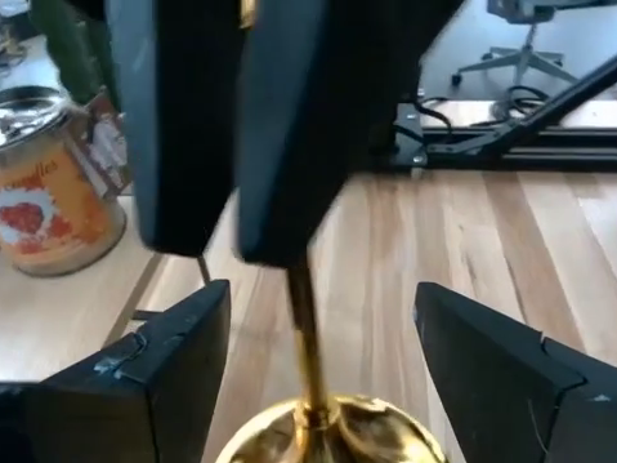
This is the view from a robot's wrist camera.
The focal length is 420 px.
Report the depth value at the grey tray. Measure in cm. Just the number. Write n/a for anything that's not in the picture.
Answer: n/a
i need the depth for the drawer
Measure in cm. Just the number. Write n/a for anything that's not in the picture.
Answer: n/a
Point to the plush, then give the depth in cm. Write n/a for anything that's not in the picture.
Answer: n/a
Find the can. Give the pixel, then the depth in cm. Write n/a for anything that's not in the picture.
Answer: (27,181), 20.8 centimeters
